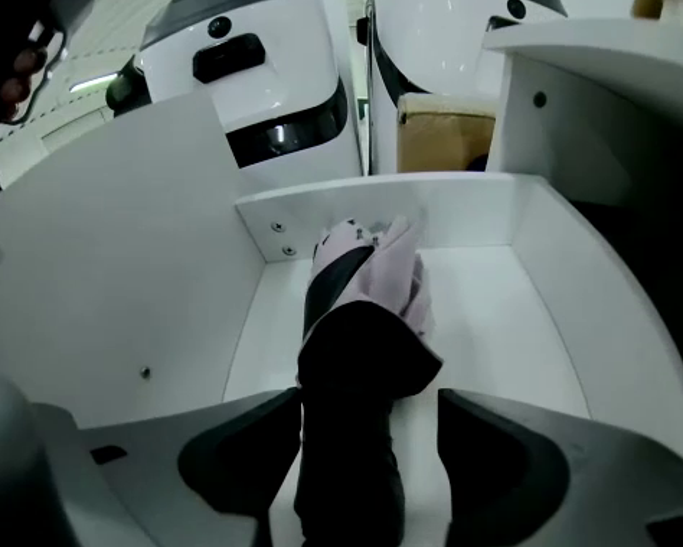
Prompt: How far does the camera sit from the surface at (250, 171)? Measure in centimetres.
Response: 55.1 centimetres

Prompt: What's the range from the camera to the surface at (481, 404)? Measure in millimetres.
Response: 59 millimetres

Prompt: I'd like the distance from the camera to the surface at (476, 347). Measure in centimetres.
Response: 16.5 centimetres

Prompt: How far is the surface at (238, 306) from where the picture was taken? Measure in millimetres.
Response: 211 millimetres

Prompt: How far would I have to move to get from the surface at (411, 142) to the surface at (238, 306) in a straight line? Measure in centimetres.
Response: 31.9 centimetres

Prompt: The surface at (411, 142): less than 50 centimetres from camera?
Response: yes

